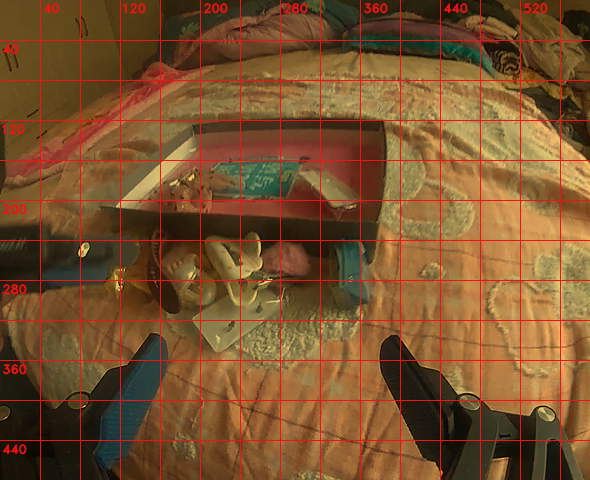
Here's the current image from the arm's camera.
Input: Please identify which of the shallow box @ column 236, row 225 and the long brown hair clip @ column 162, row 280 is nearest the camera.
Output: the long brown hair clip
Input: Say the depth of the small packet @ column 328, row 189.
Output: 29.0cm
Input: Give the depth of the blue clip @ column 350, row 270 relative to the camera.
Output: 21.1cm
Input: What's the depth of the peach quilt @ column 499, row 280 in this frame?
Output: 21.1cm
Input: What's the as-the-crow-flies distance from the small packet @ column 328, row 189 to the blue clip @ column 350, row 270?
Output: 10.6cm
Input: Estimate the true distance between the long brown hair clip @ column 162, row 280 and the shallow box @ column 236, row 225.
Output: 7.7cm
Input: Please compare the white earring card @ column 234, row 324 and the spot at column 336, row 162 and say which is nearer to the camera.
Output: the white earring card @ column 234, row 324
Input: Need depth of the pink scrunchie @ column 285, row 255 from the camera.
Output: 23.1cm
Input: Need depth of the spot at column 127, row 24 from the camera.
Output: 197.7cm
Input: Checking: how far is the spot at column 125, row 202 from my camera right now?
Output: 33.8cm
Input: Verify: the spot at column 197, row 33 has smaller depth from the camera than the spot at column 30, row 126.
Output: yep
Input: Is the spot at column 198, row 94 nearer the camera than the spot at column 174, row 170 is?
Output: nope
